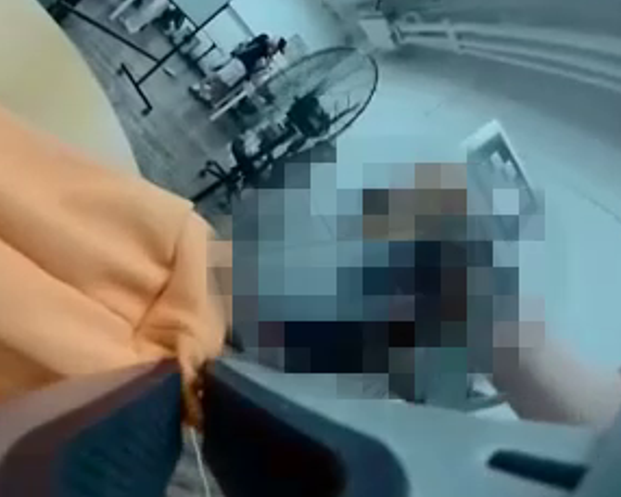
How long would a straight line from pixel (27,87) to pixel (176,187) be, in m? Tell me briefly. The segment joining pixel (27,87) and pixel (176,187) has a length of 2.104 metres.
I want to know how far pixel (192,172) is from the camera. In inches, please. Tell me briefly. The depth of pixel (192,172) is 103.1 inches.
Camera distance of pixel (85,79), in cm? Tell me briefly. The camera sees pixel (85,79) at a depth of 37.1 centimetres.
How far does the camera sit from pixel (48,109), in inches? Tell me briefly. From where the picture was taken, pixel (48,109) is about 10.7 inches away.
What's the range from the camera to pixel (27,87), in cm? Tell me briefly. Pixel (27,87) sits 24.8 centimetres from the camera.
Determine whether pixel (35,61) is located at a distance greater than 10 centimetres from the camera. Yes
